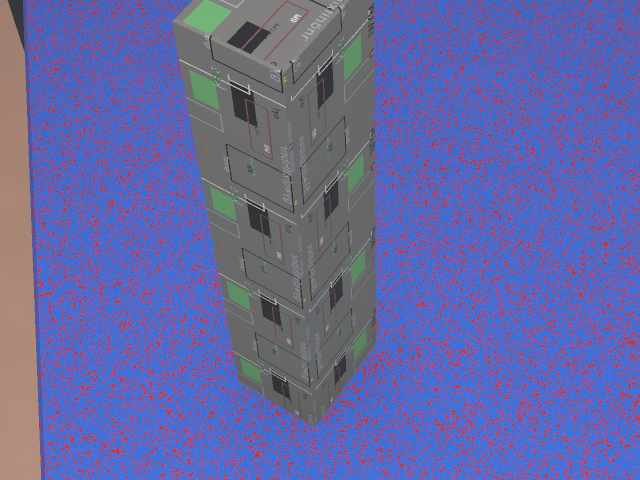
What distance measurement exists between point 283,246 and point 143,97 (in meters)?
0.22

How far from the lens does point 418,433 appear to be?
1.641 ft

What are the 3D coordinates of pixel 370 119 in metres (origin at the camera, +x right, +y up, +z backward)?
(0.016, 0.038, -0.406)

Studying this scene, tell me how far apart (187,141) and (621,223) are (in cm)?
19.5

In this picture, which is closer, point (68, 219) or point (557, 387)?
point (557, 387)

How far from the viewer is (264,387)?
50.4 cm

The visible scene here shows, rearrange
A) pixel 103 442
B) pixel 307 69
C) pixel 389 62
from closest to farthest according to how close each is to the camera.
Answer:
pixel 307 69, pixel 103 442, pixel 389 62

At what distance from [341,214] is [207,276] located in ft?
0.45

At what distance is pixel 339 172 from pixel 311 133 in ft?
0.11

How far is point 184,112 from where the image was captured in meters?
0.60

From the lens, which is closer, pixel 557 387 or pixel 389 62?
pixel 557 387

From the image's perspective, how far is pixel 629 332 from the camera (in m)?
0.52

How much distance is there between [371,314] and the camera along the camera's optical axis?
49.9 centimetres

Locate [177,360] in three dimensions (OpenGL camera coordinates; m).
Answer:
(-0.057, -0.049, -0.523)

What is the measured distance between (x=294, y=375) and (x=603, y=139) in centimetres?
19.5

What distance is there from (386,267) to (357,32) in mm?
192

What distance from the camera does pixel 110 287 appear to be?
54.5 cm

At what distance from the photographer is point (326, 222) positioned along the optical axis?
0.41m

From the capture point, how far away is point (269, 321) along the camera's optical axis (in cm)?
45.6

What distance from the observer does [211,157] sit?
0.39 metres

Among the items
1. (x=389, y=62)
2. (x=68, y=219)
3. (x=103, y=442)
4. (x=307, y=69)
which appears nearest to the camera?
(x=307, y=69)

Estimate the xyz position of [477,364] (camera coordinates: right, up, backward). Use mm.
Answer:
(63, -50, -517)
